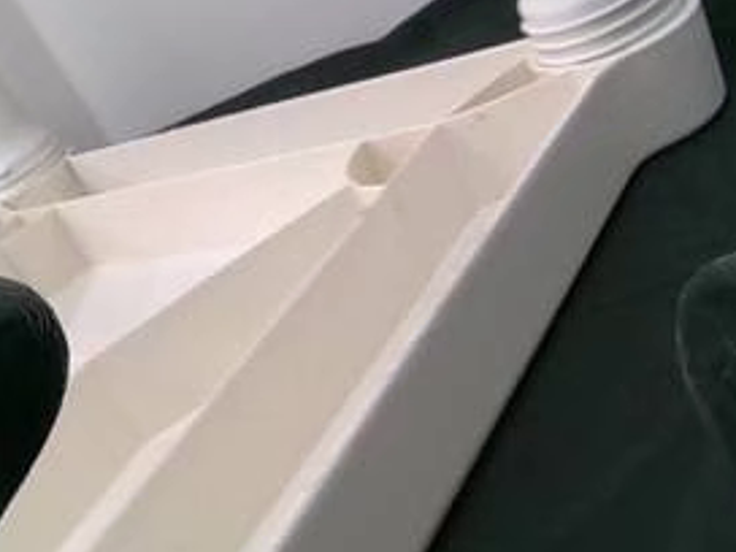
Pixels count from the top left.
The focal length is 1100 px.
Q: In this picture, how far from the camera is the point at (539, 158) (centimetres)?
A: 28.5
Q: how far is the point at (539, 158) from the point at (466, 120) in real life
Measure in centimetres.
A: 4.4
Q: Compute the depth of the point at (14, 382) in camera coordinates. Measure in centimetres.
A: 8.9
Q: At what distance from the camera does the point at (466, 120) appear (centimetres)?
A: 32.4
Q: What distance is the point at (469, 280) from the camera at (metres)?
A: 0.254
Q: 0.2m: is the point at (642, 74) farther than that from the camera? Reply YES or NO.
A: YES.
